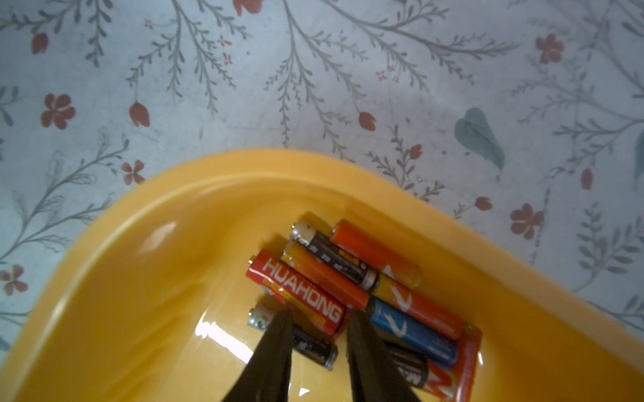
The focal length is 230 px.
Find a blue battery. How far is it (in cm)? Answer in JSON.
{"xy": [411, 330], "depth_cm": 9.7}
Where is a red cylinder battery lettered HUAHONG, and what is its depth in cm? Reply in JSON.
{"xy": [299, 293], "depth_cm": 9.6}
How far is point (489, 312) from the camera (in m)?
0.11
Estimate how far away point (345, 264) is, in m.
0.10
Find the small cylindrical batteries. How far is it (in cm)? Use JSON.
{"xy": [350, 291], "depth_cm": 9.7}
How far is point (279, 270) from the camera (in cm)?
9.7
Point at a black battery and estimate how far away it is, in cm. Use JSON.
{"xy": [311, 345], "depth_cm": 9.8}
